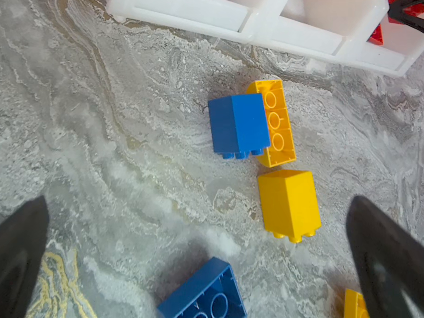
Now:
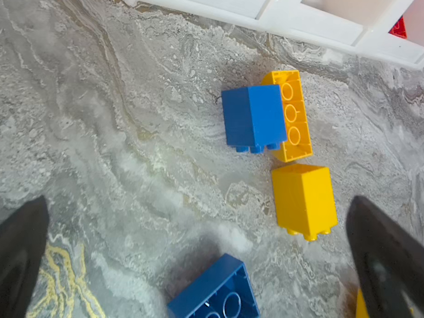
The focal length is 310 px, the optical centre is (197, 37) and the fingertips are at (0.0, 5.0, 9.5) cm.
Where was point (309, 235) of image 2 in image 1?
[294, 238]
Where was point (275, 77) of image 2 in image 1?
[259, 86]
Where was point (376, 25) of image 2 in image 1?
[354, 35]
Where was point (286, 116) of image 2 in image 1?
[270, 123]
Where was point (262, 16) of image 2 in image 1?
[244, 29]
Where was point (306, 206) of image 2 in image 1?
[290, 210]
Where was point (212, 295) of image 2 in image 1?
[199, 296]
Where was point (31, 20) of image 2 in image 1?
[26, 38]
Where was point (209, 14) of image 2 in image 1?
[194, 28]
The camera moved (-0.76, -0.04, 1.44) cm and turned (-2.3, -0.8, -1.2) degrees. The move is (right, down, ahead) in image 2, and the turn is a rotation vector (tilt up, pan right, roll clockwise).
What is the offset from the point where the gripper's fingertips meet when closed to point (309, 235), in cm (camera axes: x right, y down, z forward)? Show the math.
In image 1: (294, 238)
Lens distortion: small
Corrected for the turn = (294, 238) rotated by (2.3, 0.8, 1.2) degrees = (292, 224)
Disparity in x = 292 - 309 = -17 px
Pixels from centre = 292 - 197 = 95 px
Depth = (focal length × move right - pixels from centre × move ahead) / disparity = (310 × (-0.76) - 95 × 1.44) / (-17) = (-235.6 - 136.8) / (-17) = -372.4 / (-17) = 21.9 cm
Right of the camera ≈ 8.0 cm
Down from the camera ≈ 13.2 cm
Offset = (right, down, depth) - fingertips = (8.0, 13.2, 21.9) - (0.0, 5.0, 9.5) = (8.0, 8.2, 12.4) cm
Between the fingers? no
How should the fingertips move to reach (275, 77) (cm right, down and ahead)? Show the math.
In image 1: (259, 86)
Lens distortion: small
Corrected for the turn = (259, 86) rotated by (2.3, 0.8, 1.2) degrees = (262, 75)
Disparity in x = 262 - 275 = -13 px
Pixels from centre = 262 - 197 = 65 px
Depth = (focal length × move right - pixels from centre × move ahead) / disparity = (310 × (-0.76) - 65 × 1.44) / (-13) = (-235.6 - 93.6) / (-13) = -329.2 / (-13) = 25.3 cm
Right of the camera ≈ 6.4 cm
Down from the camera ≈ 3.1 cm
Offset = (right, down, depth) - fingertips = (6.4, 3.1, 25.3) - (0.0, 5.0, 9.5) = (6.4, -1.9, 15.8) cm
Between the fingers? no
